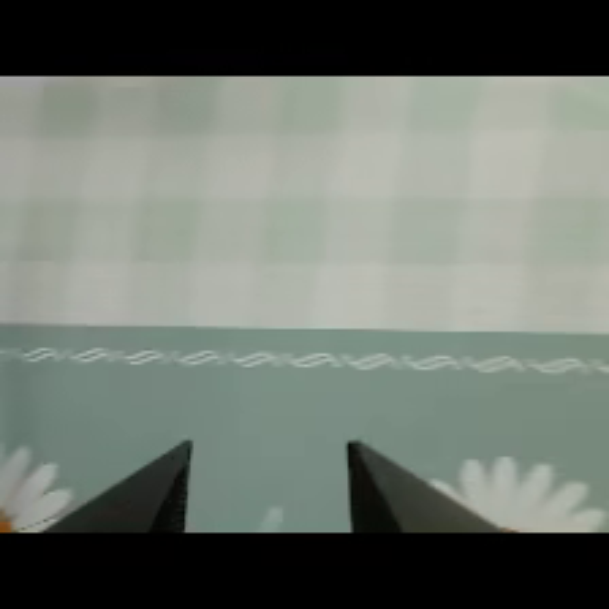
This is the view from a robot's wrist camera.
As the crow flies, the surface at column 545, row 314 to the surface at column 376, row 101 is 7 inches.
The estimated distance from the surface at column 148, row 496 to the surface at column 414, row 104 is 13 inches.
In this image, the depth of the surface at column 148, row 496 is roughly 6 inches.
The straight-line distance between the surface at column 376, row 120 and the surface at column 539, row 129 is 4 inches.
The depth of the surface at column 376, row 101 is 15 inches.
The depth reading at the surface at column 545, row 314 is 15 inches.
